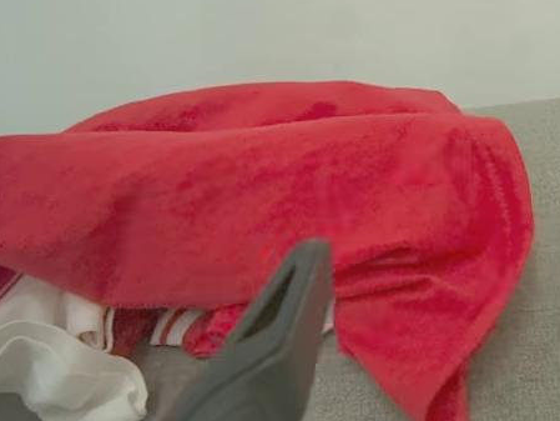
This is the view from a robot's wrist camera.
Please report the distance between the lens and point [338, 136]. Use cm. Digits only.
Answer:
24.0
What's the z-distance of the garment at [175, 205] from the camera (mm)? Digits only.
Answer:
246
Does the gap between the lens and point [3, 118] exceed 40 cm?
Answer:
yes
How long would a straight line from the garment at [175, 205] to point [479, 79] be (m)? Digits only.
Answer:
0.465
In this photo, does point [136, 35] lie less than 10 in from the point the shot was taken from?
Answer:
no
